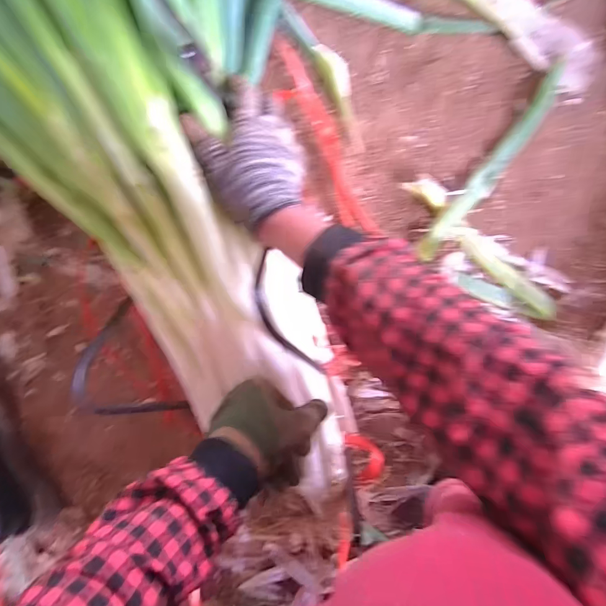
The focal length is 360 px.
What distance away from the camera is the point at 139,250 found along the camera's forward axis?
33.8 centimetres

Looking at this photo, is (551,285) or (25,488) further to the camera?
(25,488)

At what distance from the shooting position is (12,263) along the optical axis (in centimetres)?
51.5

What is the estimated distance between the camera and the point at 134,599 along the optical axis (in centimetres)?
23.3

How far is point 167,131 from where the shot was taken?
29.1 centimetres

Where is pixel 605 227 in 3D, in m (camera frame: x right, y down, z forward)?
(0.348, -0.088, 0.399)

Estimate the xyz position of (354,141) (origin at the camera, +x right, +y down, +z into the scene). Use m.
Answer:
(0.063, -0.197, 0.424)

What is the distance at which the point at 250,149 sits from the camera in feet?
0.998

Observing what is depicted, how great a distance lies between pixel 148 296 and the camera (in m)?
0.364

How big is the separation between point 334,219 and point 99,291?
347 millimetres

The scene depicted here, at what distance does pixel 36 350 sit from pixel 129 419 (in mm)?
171

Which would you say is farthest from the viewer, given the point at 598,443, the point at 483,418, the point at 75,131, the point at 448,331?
the point at 75,131

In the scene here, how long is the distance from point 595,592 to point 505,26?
49.5cm

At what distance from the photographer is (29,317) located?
533 millimetres

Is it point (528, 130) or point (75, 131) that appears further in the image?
point (528, 130)

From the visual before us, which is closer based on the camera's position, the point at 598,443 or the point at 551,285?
the point at 598,443

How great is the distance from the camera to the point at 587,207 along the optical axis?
0.402 m

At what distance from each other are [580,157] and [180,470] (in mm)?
518

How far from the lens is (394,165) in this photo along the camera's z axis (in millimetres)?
427

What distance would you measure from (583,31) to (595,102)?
7.7 centimetres

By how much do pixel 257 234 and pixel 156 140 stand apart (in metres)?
0.111

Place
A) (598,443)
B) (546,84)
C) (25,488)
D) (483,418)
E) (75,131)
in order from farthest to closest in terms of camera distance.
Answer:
(25,488) → (546,84) → (75,131) → (483,418) → (598,443)

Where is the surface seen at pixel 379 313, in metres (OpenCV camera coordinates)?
(0.052, 0.007, 0.244)
